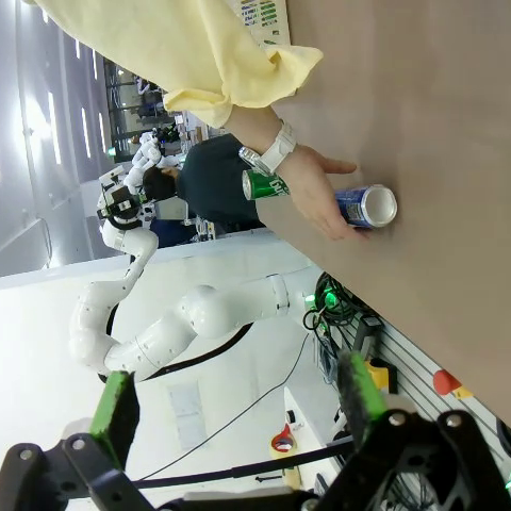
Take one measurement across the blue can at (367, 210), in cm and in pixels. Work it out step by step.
Real span ≈ 5.3 cm
Edges: (364, 187), (370, 229)
Apparent span = √((370 − 364)² + (229 − 187)²) = 42 px
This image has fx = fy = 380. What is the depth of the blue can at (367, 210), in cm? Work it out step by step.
Distance from the camera = focal length × real span / apparent span = 380 × 5.3 / 42 = 48.0 cm
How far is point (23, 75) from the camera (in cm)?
327.9
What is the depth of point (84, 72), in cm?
522.3
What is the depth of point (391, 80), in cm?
40.2
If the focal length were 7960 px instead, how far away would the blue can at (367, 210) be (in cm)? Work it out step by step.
Distance from the camera = focal length × real span / apparent span = 7960 × 5.3 / 42 = 1004.5 cm
